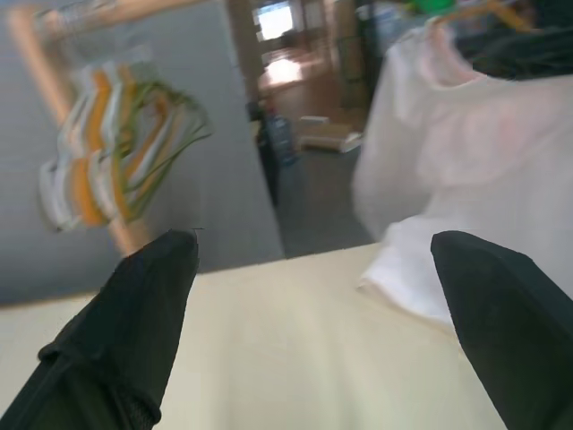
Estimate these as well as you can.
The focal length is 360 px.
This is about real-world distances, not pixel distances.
Between pixel column 388, row 293 and pixel column 205, row 25, how far is it? Round it.
0.77m
When you look at this photo, can you tell me which of the two, the white shirt @ column 448, row 179 or pixel column 205, row 25, is positioned farther away from the camera that took it?
pixel column 205, row 25
Kindly provide the distance between pixel column 461, row 288 and the white shirt @ column 448, row 179. Round it.
0.36m
Which of pixel column 461, row 288 and pixel column 388, row 293 is at the front, depth-wise?
pixel column 461, row 288
